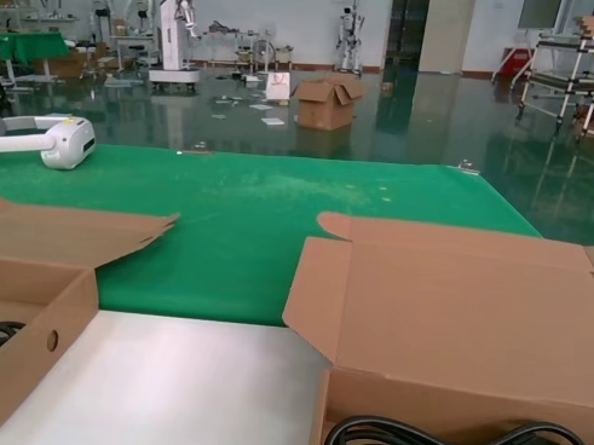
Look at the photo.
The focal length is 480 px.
> Direction check: does moving the cardboard carton at [328, 98] to the plain tall lid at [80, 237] mean going left or right in the image?
A. left
B. right
A
> In camera terms, the target is the plain tall lid at [80, 237]: what left/right, up/down and forward/back move should the plain box at [467, 334] make to get there?
A. left by 38.8 centimeters, down by 9.6 centimeters, forward by 21.3 centimeters
B. left by 38.8 centimeters, up by 9.6 centimeters, forward by 21.3 centimeters
C. right by 38.8 centimeters, up by 9.6 centimeters, forward by 21.3 centimeters
D. right by 38.8 centimeters, down by 9.6 centimeters, forward by 21.3 centimeters
B
> Which way, closer to the camera or farther from it, must the cardboard carton at [328, 98] be carried to arrive at the plain tall lid?
A. farther
B. closer
B
> In image coordinates, must the cardboard carton at [328, 98] move up or down to reach the plain box at [467, 334]?
A. up
B. down
B
> Is the width of the cardboard carton at [328, 98] larger than 30 centimeters?
A. No
B. Yes
B
